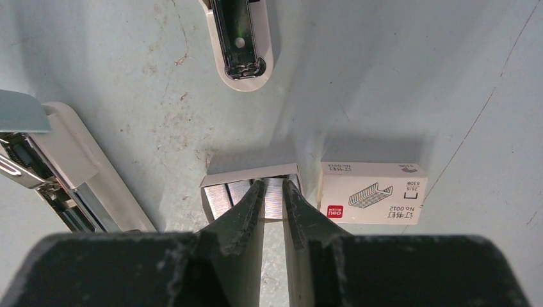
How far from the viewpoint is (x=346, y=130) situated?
0.149 metres

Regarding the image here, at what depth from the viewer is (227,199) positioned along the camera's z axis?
152mm

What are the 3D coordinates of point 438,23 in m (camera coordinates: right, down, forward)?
(0.077, -0.061, 0.128)

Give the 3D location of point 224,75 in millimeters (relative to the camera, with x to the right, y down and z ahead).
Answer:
(-24, -38, 134)

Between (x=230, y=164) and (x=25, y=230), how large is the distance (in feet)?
0.494

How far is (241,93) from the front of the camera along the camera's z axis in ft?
0.470

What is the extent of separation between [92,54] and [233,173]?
0.094m

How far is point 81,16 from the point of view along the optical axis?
5.17 inches

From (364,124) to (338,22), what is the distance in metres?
0.053

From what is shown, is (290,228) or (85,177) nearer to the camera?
(290,228)

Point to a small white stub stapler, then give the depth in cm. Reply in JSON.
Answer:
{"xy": [240, 38], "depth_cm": 11.7}

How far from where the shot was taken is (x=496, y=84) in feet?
0.450

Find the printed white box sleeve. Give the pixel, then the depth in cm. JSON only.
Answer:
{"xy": [373, 192], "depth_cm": 14.4}

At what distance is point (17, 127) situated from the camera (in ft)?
0.382

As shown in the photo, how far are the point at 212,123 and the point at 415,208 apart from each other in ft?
0.389

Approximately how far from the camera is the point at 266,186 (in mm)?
151

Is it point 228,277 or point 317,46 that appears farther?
point 317,46

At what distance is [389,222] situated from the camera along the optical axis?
152 mm

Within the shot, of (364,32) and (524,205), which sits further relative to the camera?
(524,205)
